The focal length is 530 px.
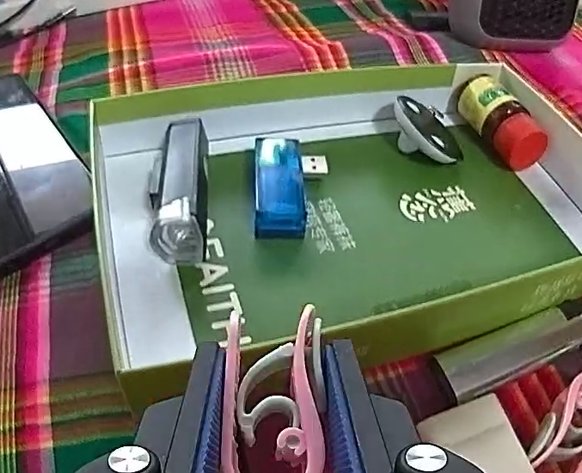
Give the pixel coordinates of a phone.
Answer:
[18, 174]

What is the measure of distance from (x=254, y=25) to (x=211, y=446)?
36.1cm

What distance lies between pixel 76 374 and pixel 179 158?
0.321ft

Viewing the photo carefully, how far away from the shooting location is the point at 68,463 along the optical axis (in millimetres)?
161

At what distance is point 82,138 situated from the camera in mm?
277

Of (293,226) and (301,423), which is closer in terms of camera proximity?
(301,423)

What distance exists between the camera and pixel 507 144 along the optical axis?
0.264m

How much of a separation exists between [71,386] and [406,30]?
353 millimetres

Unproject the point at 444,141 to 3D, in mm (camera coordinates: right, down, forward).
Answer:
(80, -48, 262)

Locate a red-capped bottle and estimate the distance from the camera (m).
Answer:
(504, 118), 0.265 m

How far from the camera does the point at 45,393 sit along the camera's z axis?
0.586ft

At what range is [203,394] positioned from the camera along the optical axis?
98mm

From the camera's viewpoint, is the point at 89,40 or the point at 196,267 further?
the point at 89,40

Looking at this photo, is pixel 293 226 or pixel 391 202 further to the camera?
pixel 391 202

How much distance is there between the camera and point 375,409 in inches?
3.71

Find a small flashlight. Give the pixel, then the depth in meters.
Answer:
[181,195], 0.201 meters

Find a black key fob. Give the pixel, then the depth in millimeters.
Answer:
(426, 131), 259 millimeters

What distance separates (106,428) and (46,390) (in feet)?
0.095

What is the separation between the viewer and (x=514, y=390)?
18.9 cm

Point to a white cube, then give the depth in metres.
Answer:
(474,440), 0.157 metres

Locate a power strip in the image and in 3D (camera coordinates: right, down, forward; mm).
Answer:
(31,6), at (-218, -194, 379)

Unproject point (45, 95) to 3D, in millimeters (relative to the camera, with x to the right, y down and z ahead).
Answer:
(-158, -91, 308)

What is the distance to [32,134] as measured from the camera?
268 mm
